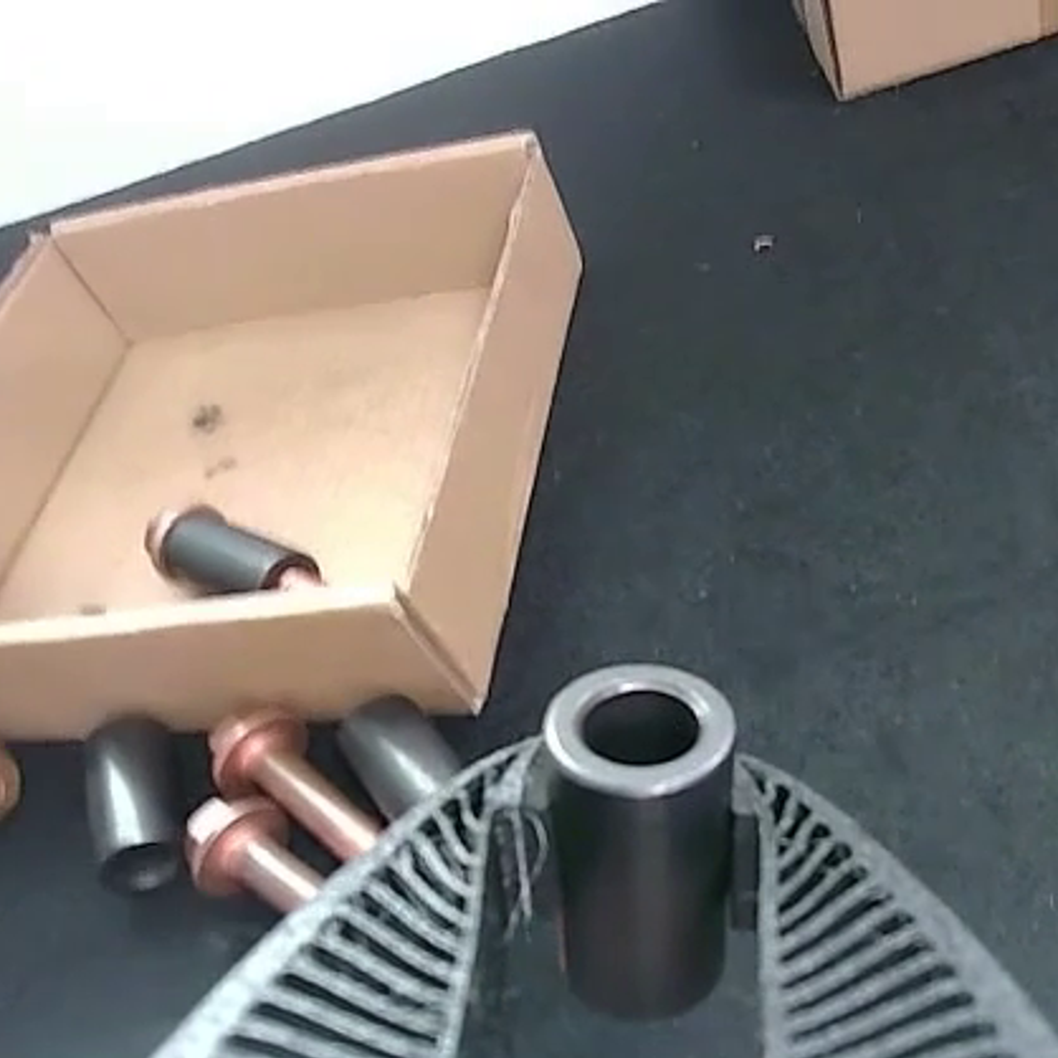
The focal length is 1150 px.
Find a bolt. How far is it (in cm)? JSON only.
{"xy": [236, 836], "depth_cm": 22.1}
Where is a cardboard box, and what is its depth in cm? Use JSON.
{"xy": [315, 353], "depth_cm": 33.2}
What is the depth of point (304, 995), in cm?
9.1
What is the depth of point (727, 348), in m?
0.293
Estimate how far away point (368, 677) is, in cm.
23.4
